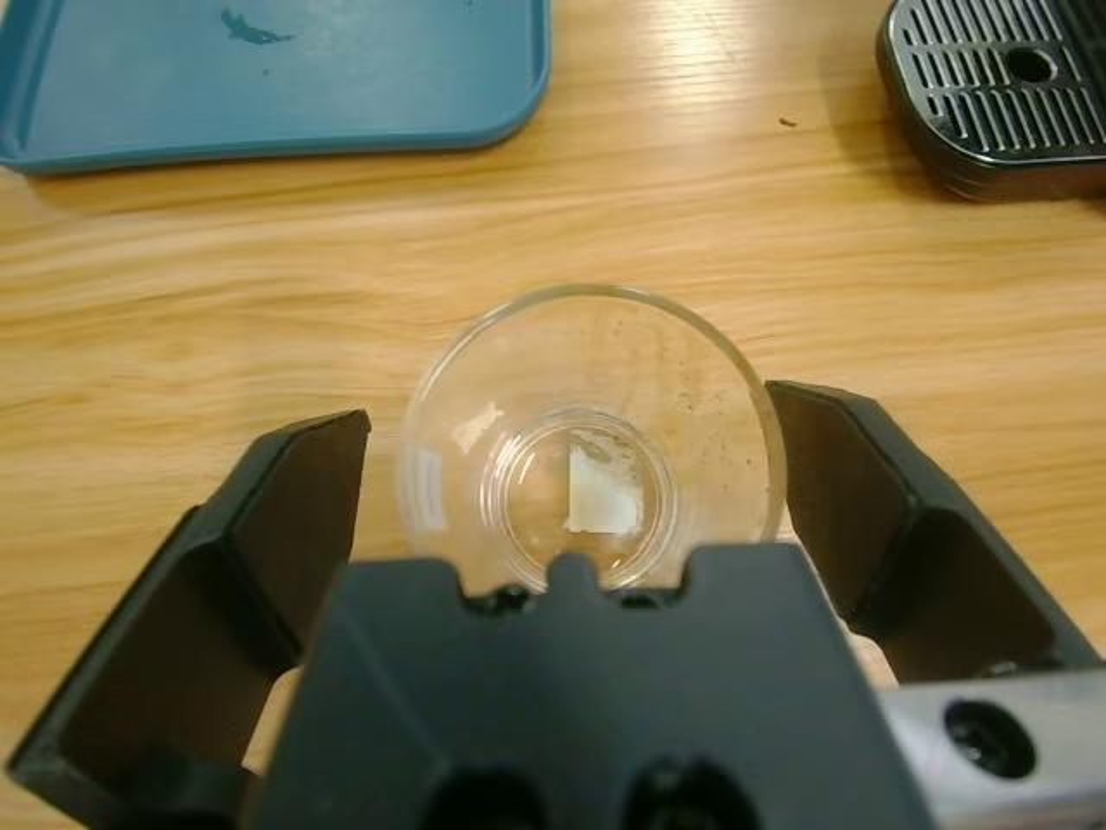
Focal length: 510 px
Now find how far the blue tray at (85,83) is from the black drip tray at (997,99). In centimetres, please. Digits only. 36.4
